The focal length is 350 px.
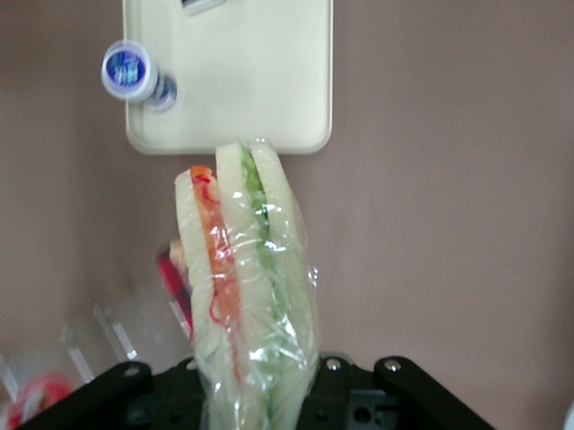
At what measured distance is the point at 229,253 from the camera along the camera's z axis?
0.424ft

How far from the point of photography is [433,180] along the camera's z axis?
443 millimetres

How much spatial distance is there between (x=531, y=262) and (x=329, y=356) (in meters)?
0.45

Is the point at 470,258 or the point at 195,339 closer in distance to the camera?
the point at 195,339

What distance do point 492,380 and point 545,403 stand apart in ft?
0.25

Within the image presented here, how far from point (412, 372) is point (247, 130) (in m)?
0.39

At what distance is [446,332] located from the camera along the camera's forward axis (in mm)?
457

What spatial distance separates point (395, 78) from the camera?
435 millimetres

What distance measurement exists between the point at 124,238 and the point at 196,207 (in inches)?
14.81

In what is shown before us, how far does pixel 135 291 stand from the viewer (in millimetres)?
465

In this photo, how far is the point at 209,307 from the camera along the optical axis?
12.2 cm

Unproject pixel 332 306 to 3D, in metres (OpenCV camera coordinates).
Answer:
(0.055, 0.122, 0.461)

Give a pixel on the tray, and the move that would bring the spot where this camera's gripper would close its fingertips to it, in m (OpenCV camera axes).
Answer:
(269, 90), offset (-0.018, -0.213, 0.286)

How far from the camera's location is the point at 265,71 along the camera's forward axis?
439mm

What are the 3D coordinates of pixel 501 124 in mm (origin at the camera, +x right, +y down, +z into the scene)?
(267, -115, 434)

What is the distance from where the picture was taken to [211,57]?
1.448 feet

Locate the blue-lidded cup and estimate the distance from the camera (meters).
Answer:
(131, 70), 0.359 meters

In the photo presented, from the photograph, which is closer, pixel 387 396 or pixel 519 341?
pixel 387 396

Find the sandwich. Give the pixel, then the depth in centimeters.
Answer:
[244, 287], 12.3 centimeters

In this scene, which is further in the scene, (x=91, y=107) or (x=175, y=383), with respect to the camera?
(x=91, y=107)
